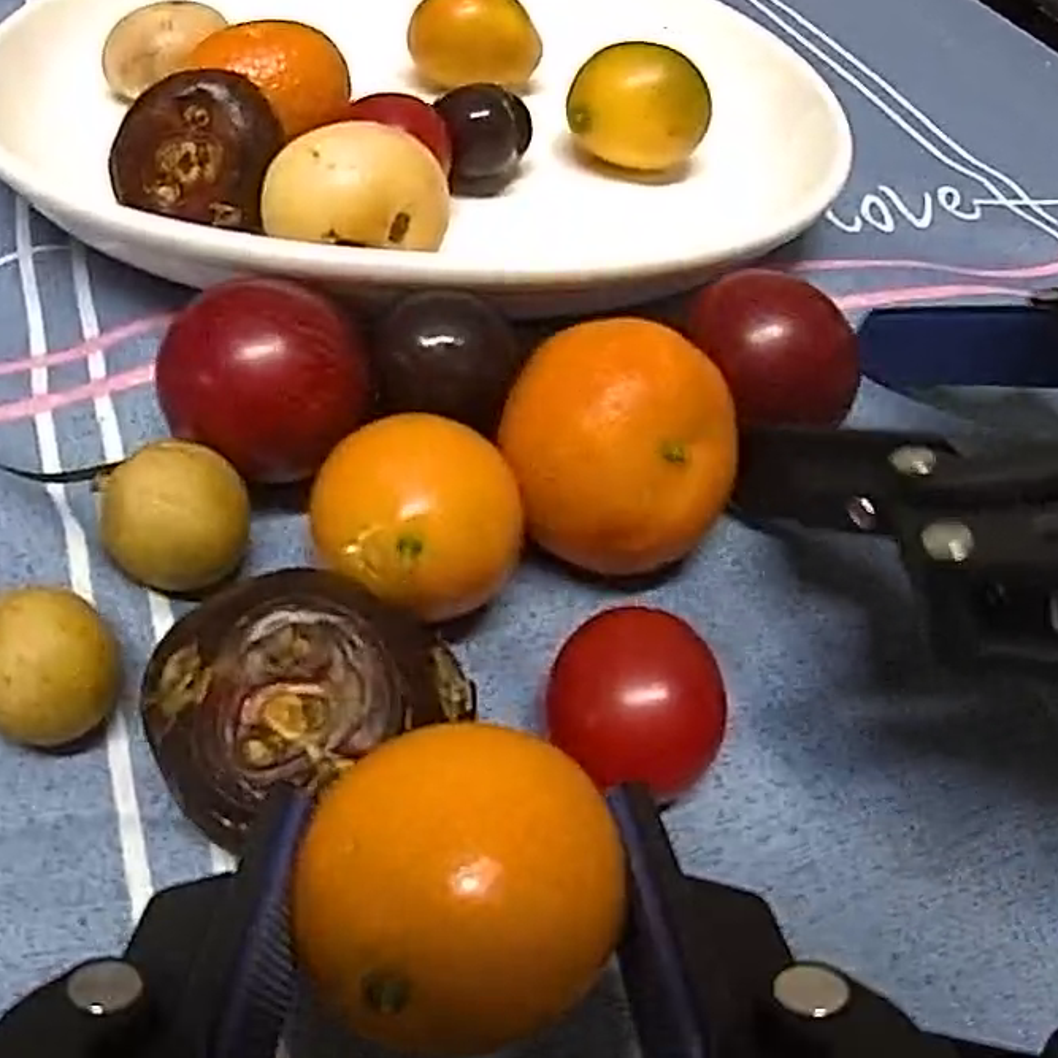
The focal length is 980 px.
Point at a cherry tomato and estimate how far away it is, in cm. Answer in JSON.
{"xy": [633, 701], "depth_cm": 13.8}
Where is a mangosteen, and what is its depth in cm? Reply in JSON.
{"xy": [297, 701], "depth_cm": 13.1}
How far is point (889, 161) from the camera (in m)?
0.294
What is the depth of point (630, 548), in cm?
16.3
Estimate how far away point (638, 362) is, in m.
0.160
